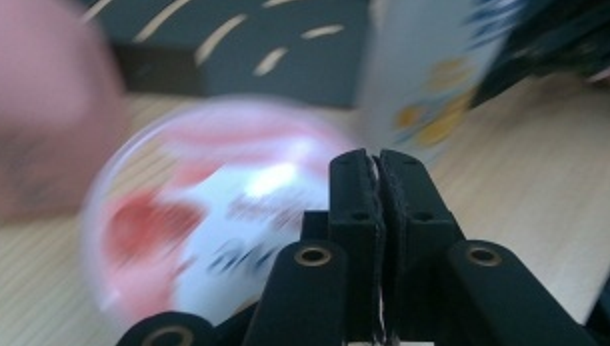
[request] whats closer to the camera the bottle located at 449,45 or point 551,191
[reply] The closer one is the bottle located at 449,45.
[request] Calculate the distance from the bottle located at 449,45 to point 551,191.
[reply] It's about 13.1 cm.
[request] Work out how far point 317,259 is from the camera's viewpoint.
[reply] Its depth is about 7.5 cm.
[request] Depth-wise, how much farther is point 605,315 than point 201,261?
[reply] Around 7.7 cm, I think.
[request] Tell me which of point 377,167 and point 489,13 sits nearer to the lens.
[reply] Should be point 377,167.
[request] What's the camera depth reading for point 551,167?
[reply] 24.4 cm from the camera.
